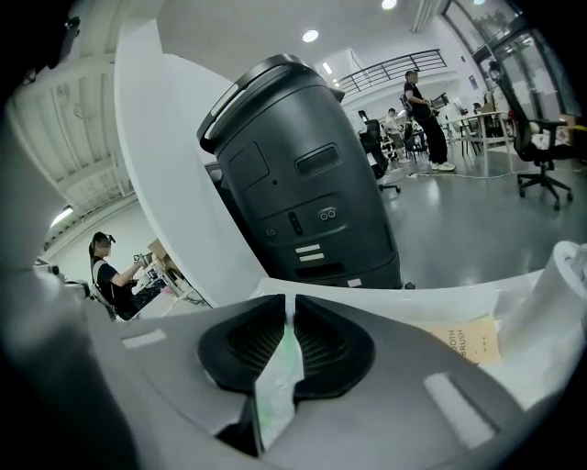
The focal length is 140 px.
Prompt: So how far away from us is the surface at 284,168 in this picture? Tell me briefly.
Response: 40.2 cm, roughly.

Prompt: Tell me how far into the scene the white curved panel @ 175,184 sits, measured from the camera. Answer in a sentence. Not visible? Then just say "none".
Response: That's 35.8 cm.

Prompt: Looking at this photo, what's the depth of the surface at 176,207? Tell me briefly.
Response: Estimated at 35.5 cm.

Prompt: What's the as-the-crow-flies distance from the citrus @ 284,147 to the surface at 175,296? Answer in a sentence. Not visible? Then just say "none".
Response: none

